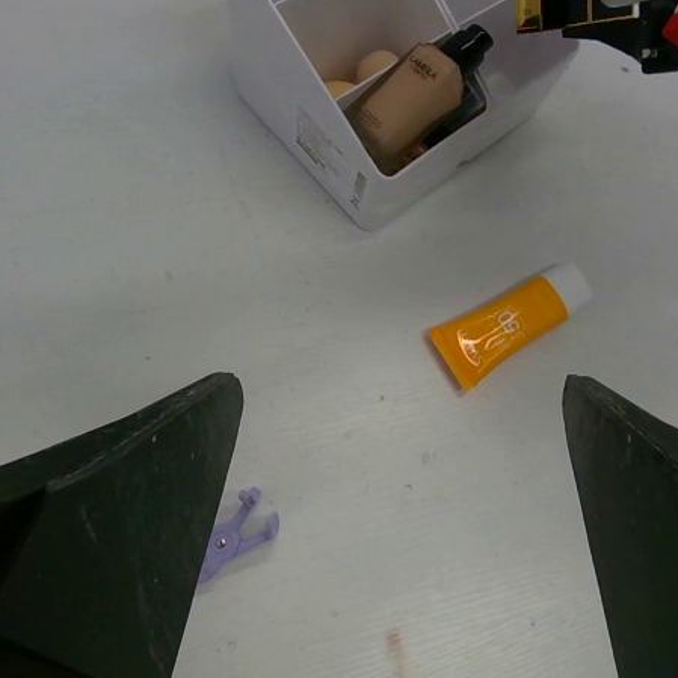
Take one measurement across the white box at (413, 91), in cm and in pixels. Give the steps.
Physical size ≈ 21.3 cm
Edges: (239, 91), (548, 91)
Size in the image = 548 - 239 = 309 px
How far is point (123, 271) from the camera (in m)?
0.354
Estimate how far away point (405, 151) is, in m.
0.349
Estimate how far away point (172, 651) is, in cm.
11.3
